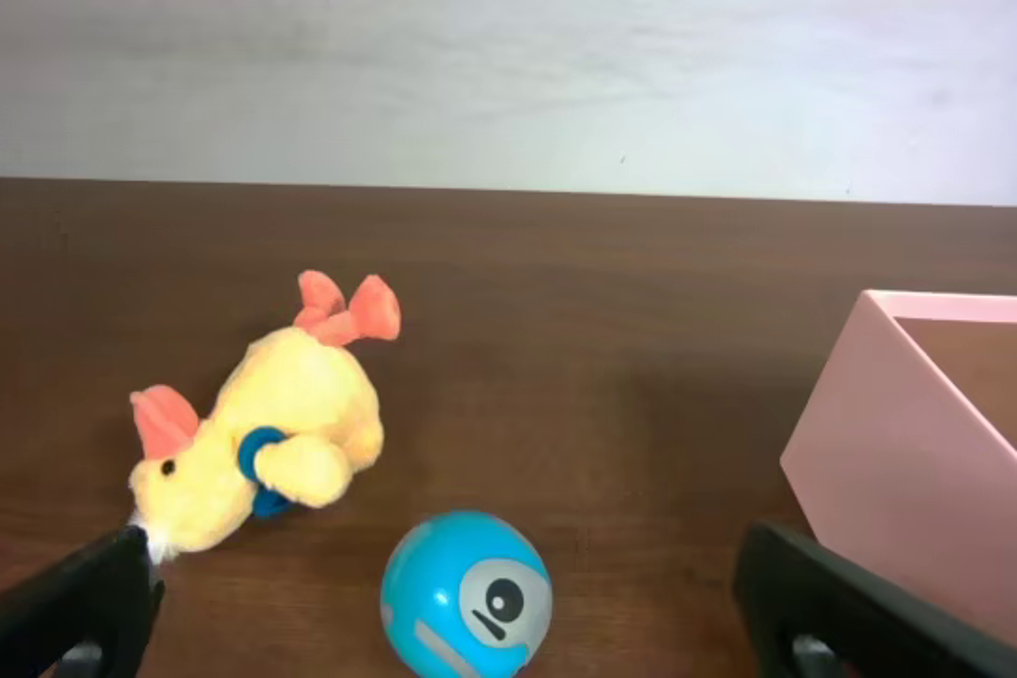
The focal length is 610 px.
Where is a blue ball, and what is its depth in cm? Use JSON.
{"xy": [464, 601], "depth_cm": 18.6}
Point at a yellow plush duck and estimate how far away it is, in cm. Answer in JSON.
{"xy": [289, 435], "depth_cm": 26.0}
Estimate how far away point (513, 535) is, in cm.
20.7
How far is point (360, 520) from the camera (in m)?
0.28
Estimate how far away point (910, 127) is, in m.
0.55
